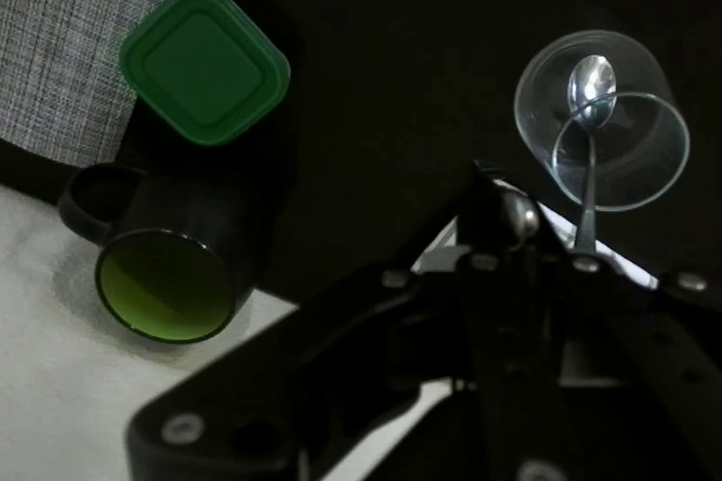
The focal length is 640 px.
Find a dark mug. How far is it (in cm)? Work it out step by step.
Position in the image: (176, 222)
Opposite edges: (163, 171), (163, 341)
Size in the image = 341 − 171 = 170 px
Actual size ≈ 10.9 cm
Distance from the camera = focal length × actual size / size in the image = 640 × 10.9 / 170 = 41.0 cm
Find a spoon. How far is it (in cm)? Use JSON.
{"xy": [594, 74], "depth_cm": 40.1}
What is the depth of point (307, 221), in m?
0.492
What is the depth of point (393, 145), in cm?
45.7
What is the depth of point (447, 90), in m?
0.434
